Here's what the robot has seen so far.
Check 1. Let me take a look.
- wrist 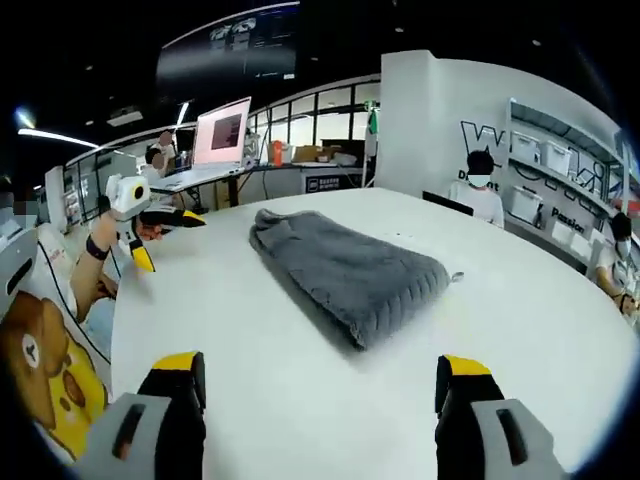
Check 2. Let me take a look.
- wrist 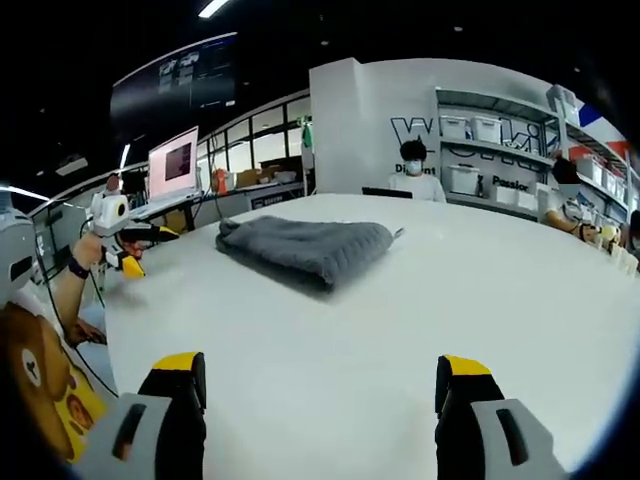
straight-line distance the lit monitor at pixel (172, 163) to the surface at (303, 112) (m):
3.4
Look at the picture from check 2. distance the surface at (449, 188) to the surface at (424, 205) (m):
1.3
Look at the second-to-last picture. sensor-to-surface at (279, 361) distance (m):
0.2
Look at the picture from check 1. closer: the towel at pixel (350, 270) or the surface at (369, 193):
towel at pixel (350, 270)
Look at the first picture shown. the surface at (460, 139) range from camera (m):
1.7
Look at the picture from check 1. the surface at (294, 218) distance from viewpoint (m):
0.4
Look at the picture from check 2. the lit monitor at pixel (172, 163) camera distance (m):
0.6
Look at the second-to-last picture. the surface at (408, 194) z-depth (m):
2.4
